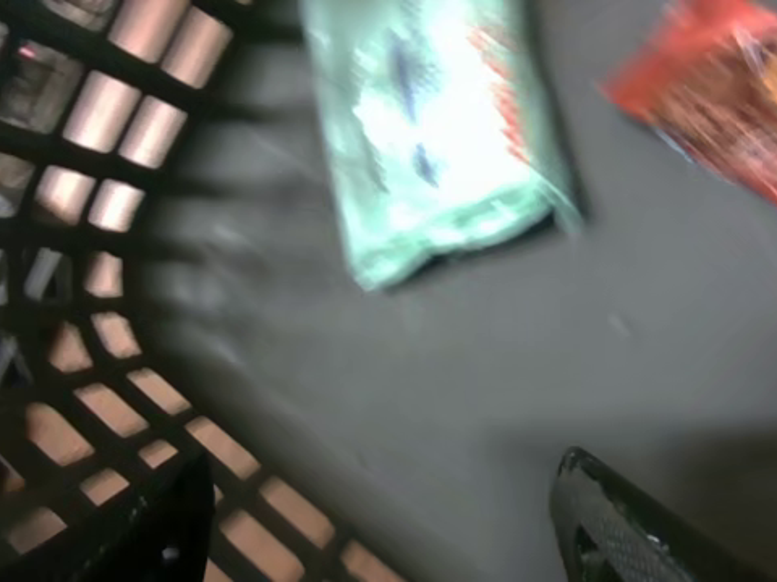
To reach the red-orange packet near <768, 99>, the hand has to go right.
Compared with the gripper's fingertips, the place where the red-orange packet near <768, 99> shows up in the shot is higher.
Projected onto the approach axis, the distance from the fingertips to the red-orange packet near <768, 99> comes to 9.2 cm.
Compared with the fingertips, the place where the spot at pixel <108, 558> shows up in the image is lower.
